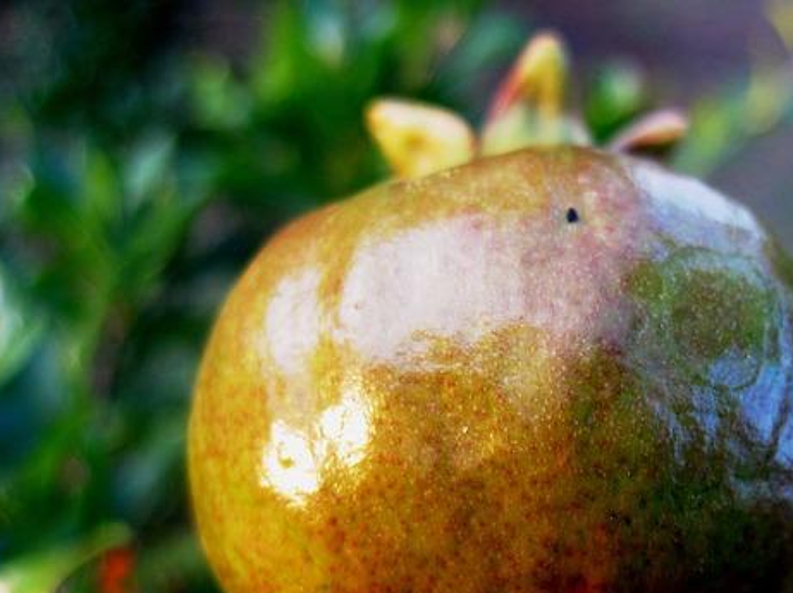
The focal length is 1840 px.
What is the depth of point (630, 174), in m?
0.19
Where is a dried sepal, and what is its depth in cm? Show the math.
Location: (532, 102)
Endpoints: (511, 150), (558, 36)
Apparent span = √((558 − 511)² + (150 − 36)²) = 123 px
Real span ≈ 1.5 cm
Distance from the camera = focal length × real span ÷ apparent span = 1840 × 1.5 ÷ 123 = 22.4 cm
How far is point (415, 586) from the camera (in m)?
0.17
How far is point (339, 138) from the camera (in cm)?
32.1
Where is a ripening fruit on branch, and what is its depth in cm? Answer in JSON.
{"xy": [525, 434], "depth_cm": 17.3}
